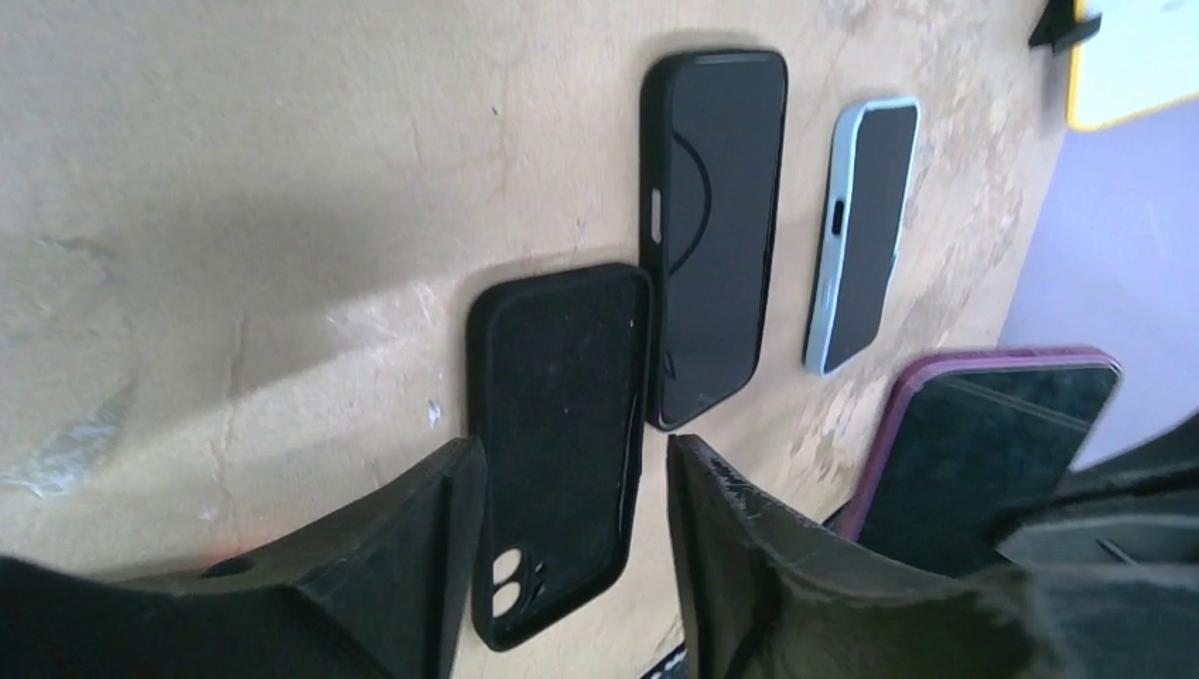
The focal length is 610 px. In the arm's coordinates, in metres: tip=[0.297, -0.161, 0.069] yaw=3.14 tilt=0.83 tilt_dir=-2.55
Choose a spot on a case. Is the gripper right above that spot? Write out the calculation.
Case: at (577, 454)
Where the gripper would land: (450, 366)
Error right in the picture ≈ 0.048 m
Error up in the picture ≈ -0.052 m
Picture right, in the arm's axes = (cos(yaw), sin(yaw)) = (cos(3.14), sin(3.14)) = (-1.000, 0.002)
Picture up, in the arm's axes = (-sin(yaw), cos(yaw)) = (-0.002, -1.000)
Move = error right × picture right + error up × picture up = 0.048 × (-1.000, 0.002) + (-0.052) × (-0.002, -1.000) = (-0.048, 0.052) m
New position = tip + move = (0.297, -0.161) + (-0.048, 0.052) = (0.249, -0.109) m
Length of the move = √((-0.048)² + 0.052²) = 0.071 m
Lined up (within 0.02 m)? 0.071 ≥ 0.02, so no
